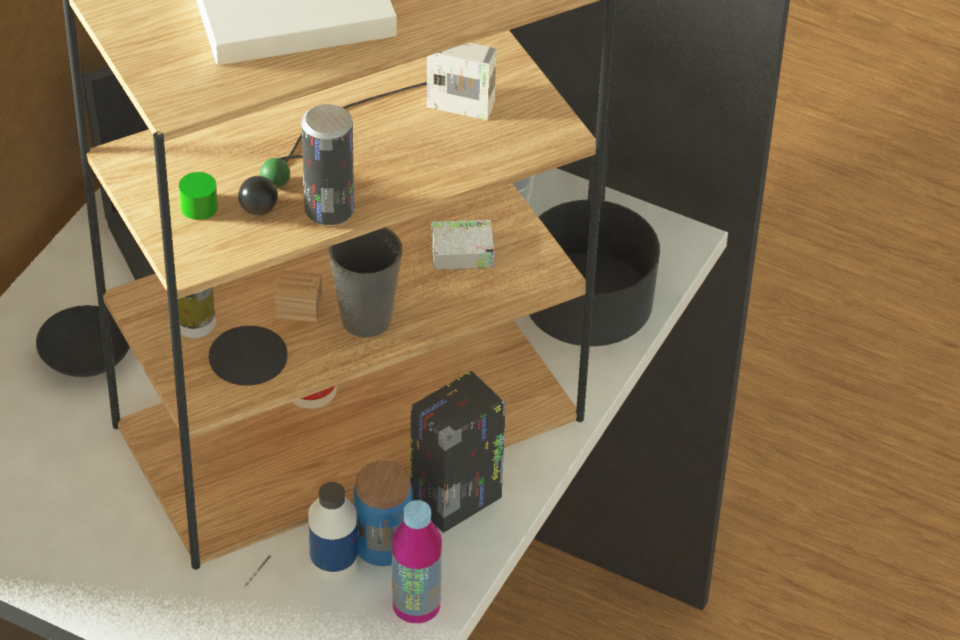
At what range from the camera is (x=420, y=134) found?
9.813ft

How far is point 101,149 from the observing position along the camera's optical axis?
116.66 inches

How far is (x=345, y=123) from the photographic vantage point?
280.3 centimetres

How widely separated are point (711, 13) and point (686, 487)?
90.8cm

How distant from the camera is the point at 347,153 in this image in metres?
2.821

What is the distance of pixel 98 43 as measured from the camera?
108.30 inches

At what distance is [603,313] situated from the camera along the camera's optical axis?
335.8 cm

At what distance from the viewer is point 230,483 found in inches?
126.82

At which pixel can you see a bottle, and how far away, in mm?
(332,533), 3078 mm

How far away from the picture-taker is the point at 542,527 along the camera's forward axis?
4304 millimetres

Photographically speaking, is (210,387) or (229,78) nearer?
(229,78)

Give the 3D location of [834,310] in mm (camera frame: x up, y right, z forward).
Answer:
(16, 615, 4699)

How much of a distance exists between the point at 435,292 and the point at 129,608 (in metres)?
0.505

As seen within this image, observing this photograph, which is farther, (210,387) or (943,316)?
(943,316)

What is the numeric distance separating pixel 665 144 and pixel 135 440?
2.746ft

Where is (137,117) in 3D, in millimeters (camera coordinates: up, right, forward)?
(258, -437, 3454)

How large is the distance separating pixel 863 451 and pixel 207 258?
189.0cm

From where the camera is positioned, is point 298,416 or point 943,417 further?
point 943,417

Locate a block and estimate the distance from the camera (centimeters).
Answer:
[298,295], 307.7 centimeters
